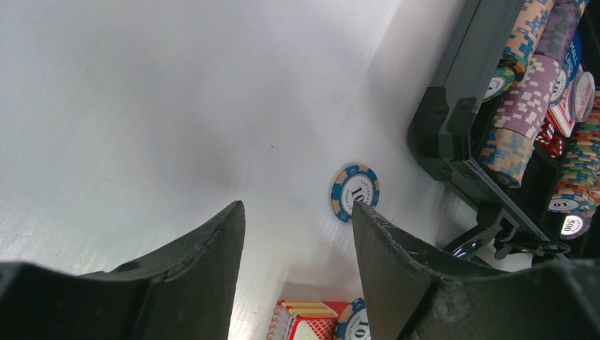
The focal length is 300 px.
distance camera the point at (344, 224)
A) 202mm
B) 347mm
Answer: A
distance camera the point at (157, 117)
A) 137mm
B) 216mm
Answer: A
Range to the point at (129, 106)?
A) 282mm
B) 131mm
C) 610mm
Answer: B
What's the depth to the point at (368, 120)?
A) 142mm
B) 202mm
Answer: B
depth from camera for the point at (534, 26)
A) 210mm
B) 320mm
C) 138mm
D) 91mm
Answer: A
Quick check: how far is the point at (534, 26) from the point at (17, 166)?
A) 599mm
B) 304mm
Answer: B
